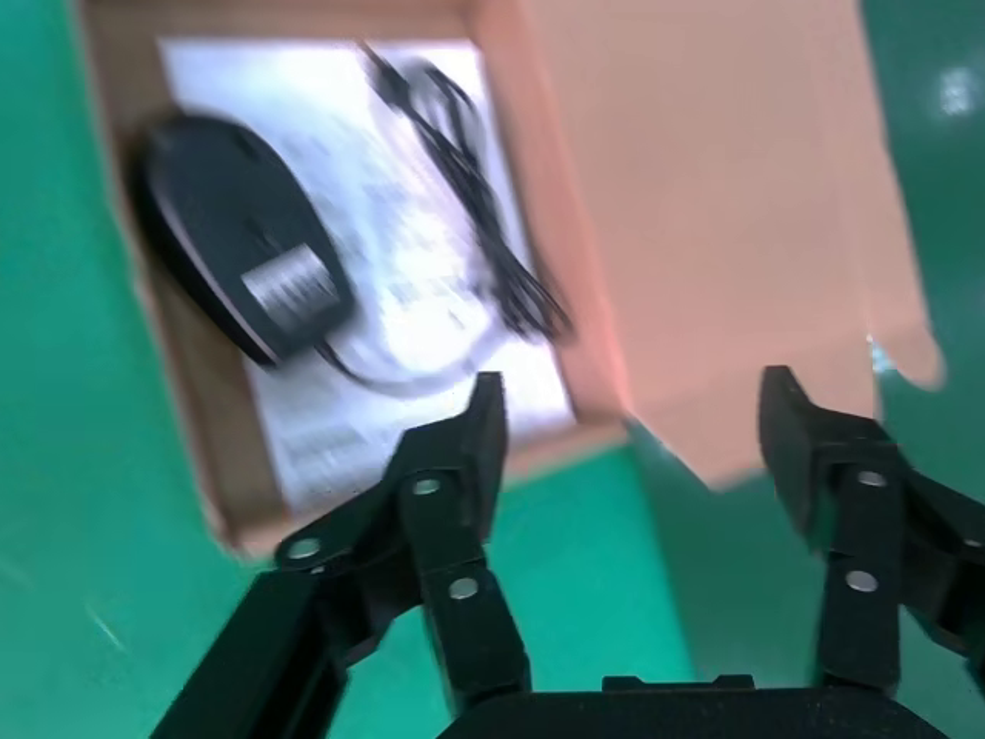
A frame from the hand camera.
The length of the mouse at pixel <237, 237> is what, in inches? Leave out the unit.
4.0

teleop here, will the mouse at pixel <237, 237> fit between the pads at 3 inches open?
yes

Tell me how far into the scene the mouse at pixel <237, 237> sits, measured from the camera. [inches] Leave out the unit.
10.2

